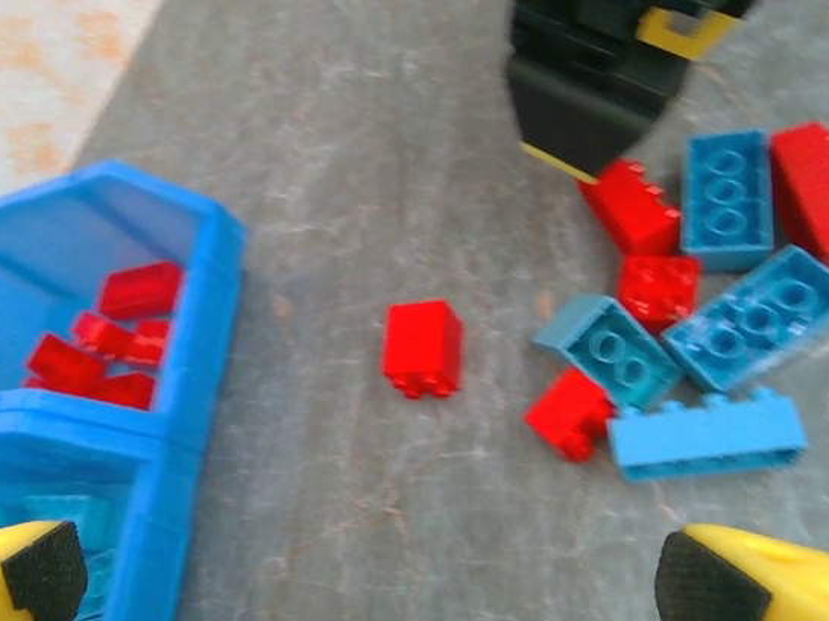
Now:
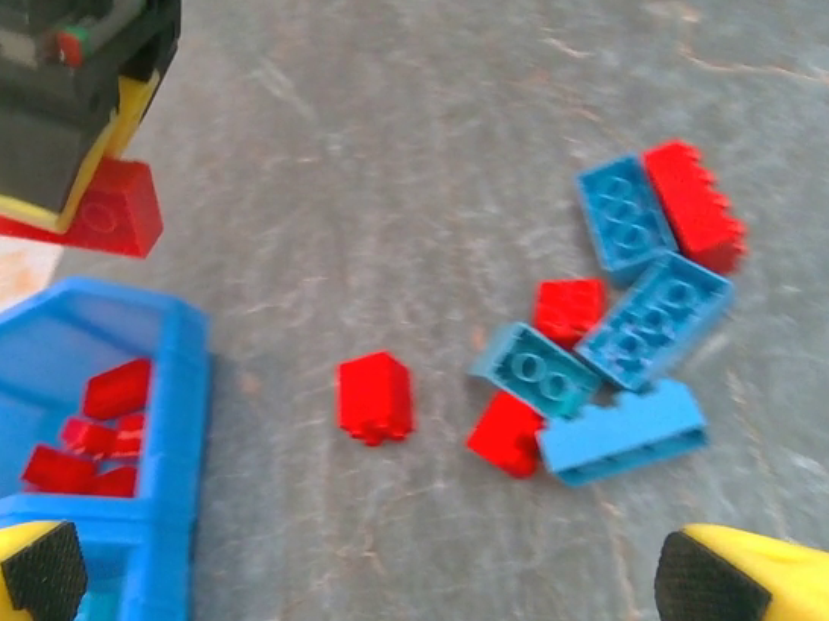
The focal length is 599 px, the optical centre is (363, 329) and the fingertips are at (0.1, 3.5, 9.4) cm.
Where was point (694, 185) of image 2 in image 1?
out of view
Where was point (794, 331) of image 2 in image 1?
out of view
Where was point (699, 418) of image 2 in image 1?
[801, 439]
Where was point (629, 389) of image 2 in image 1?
[720, 391]
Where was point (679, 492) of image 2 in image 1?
[749, 509]
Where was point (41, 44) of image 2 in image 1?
out of view
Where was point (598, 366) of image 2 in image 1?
[686, 359]
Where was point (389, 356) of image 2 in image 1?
[447, 306]
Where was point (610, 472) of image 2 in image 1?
[675, 474]
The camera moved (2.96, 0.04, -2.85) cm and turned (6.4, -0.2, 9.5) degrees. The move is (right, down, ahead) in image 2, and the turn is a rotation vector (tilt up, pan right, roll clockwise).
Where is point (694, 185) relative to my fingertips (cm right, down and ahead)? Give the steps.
Match in image 1: out of view, so can't triangulate
Depth: about 27.6 cm
Right of the camera: about 15.4 cm
Down from the camera: about -6.7 cm
Offset = (right, down, depth) - fingertips = (15.4, -6.7, 27.6) - (0.1, 3.5, 9.4) = (15.3, -10.2, 18.2) cm
Is that point where the fingertips would close? no
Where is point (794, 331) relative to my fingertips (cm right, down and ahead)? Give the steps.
Match in image 1: out of view, so can't triangulate
Depth: about 25.6 cm
Right of the camera: about 18.7 cm
Down from the camera: about 0.1 cm
Offset = (right, down, depth) - fingertips = (18.7, 0.1, 25.6) - (0.1, 3.5, 9.4) = (18.6, -3.4, 16.2) cm
Is that point where the fingertips would close? no
